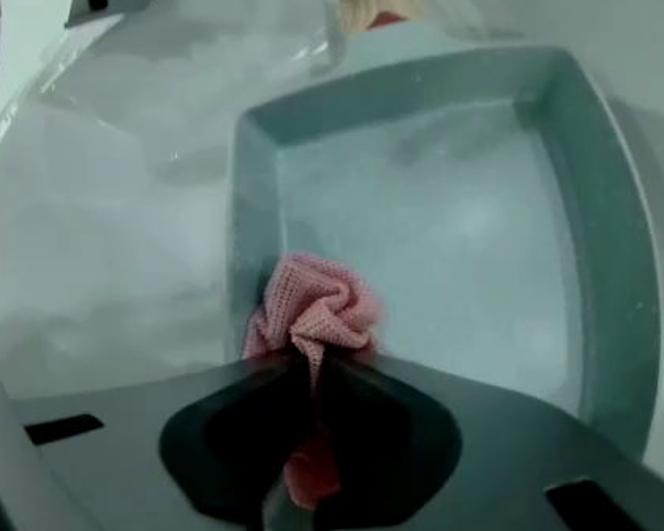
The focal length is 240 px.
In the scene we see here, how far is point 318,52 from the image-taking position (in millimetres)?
144

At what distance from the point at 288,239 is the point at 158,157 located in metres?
0.163

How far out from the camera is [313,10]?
0.124m

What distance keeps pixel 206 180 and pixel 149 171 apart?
2.75 inches

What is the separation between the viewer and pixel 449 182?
0.104m

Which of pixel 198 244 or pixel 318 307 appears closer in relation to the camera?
pixel 318 307

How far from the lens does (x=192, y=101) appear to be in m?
0.153

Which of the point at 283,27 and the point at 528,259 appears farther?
the point at 283,27

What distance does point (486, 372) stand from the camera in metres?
0.099

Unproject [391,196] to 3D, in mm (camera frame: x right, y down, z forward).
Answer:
(29, -33, 112)

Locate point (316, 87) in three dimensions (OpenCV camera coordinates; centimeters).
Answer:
(-0.6, -7.9, 8.8)

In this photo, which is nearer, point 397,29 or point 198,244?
point 397,29

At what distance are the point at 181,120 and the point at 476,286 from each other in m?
0.244

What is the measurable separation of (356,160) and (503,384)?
132 millimetres

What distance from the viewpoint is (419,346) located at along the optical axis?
0.355ft

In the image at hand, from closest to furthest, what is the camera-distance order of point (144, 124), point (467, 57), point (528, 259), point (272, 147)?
point (467, 57) < point (528, 259) < point (272, 147) < point (144, 124)

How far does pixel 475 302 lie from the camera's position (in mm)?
101

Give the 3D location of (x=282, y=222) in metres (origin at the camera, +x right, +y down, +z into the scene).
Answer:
(-0.027, -0.024, 0.127)

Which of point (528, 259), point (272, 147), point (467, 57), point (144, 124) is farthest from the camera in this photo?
point (144, 124)

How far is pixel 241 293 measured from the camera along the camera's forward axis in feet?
0.331

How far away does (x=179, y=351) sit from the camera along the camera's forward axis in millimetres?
173

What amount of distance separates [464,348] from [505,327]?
0.021m

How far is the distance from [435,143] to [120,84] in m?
0.251
